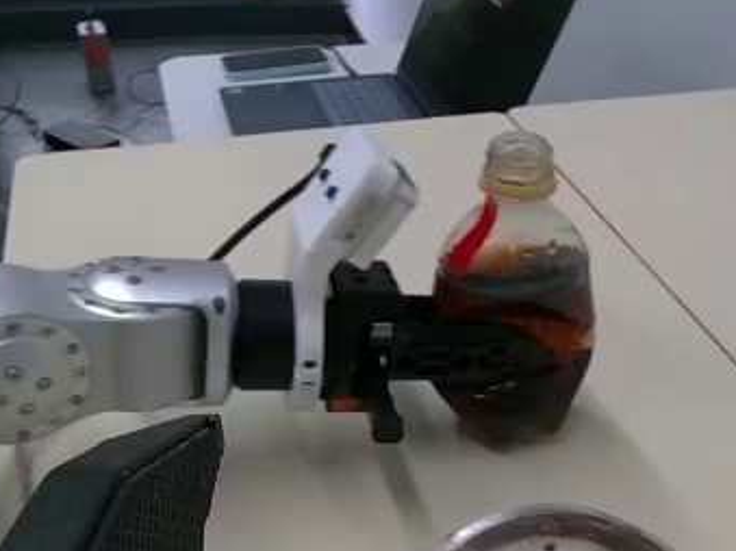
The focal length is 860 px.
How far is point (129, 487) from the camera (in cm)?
7.5
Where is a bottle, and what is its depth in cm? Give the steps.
Location: (511, 267)
Edge pixels: (434, 294), (588, 284)
Span in pixels = √((588 - 434)² + (294 - 284)²) = 154 px
Actual span ≈ 6.8 cm
Depth = focal length × actual span / span in pixels = 860 × 6.8 / 154 = 38.0 cm
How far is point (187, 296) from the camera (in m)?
0.343
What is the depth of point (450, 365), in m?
0.373
